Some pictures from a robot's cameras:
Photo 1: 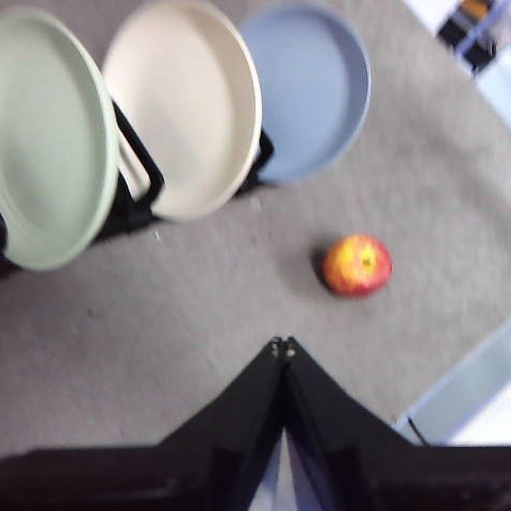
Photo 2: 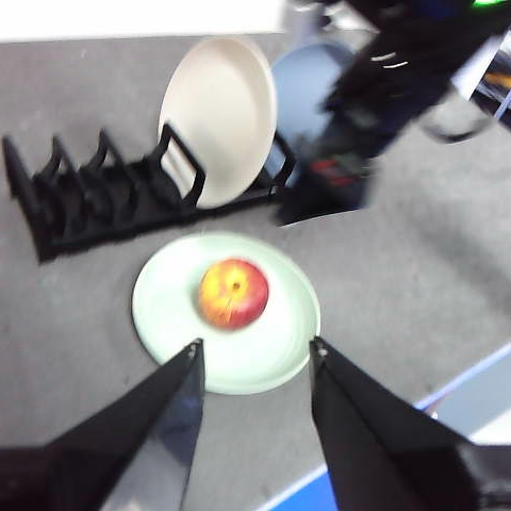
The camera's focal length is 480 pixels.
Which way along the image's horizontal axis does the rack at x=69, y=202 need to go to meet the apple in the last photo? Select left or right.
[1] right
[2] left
[1]
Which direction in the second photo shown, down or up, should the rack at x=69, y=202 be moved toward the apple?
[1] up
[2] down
[2]
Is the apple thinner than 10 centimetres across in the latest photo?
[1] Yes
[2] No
[1]
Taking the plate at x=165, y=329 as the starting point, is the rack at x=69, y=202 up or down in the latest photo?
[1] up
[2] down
[1]
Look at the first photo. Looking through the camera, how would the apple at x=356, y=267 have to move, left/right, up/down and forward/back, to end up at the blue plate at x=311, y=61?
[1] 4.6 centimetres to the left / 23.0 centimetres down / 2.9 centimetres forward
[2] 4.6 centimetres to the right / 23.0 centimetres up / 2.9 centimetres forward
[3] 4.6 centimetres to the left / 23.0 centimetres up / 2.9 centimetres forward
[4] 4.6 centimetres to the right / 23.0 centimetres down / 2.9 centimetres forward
[3]
